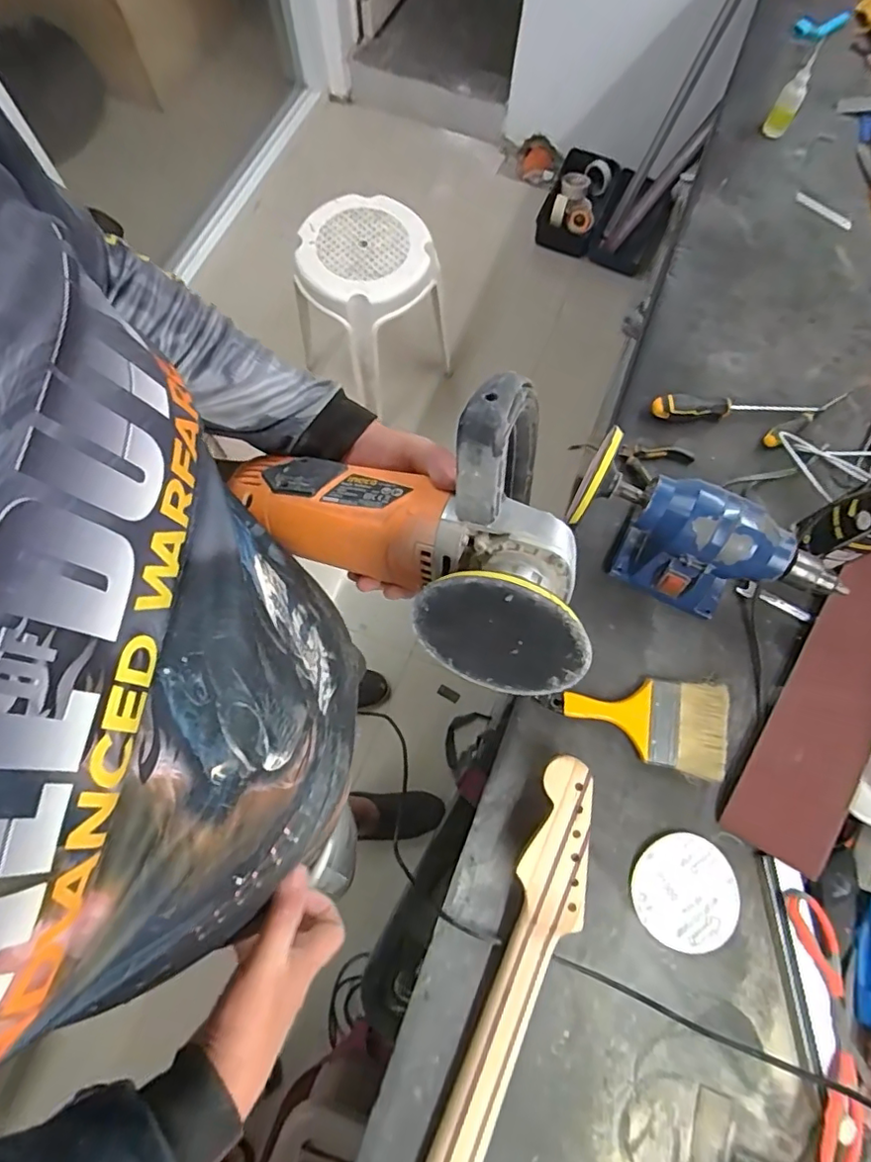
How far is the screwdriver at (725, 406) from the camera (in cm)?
78.7
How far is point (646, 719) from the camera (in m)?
0.650
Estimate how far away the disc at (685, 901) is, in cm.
61.3
